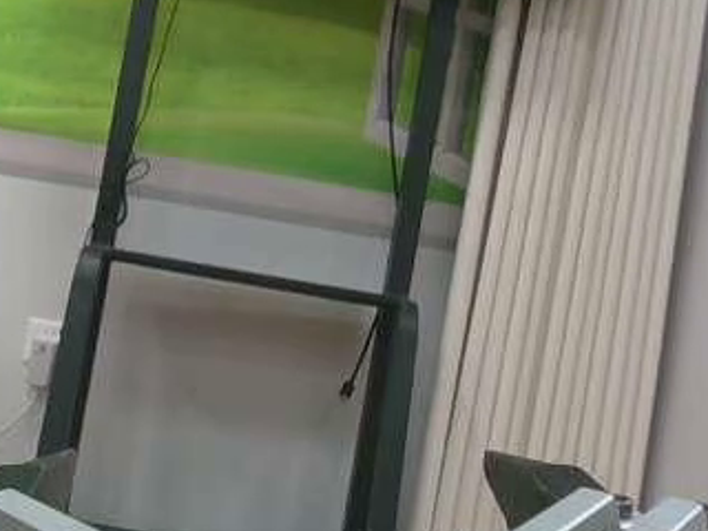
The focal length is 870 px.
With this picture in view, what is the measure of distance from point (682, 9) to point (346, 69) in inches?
22.66

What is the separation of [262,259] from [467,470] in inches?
20.38

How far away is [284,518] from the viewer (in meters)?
1.607

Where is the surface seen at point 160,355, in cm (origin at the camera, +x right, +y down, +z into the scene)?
(-36.2, 16.6, 157.7)

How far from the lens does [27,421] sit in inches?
60.24

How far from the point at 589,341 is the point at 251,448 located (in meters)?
0.627

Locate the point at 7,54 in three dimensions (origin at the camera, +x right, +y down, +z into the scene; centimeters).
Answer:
(-64.4, -39.5, 153.9)

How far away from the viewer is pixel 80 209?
61.12 inches

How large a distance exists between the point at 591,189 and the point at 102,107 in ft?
2.885

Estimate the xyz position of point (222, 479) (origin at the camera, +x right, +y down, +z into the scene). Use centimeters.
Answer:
(-24.8, 39.8, 159.2)

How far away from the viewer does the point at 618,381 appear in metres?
1.523

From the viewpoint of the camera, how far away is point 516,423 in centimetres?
151.0

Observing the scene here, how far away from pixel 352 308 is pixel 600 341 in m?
0.429

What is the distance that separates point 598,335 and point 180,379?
0.739 metres

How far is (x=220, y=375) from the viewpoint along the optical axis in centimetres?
159.1

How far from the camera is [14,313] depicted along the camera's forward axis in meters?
1.540

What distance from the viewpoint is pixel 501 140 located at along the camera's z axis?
1.535 meters

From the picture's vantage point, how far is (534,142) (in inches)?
59.82
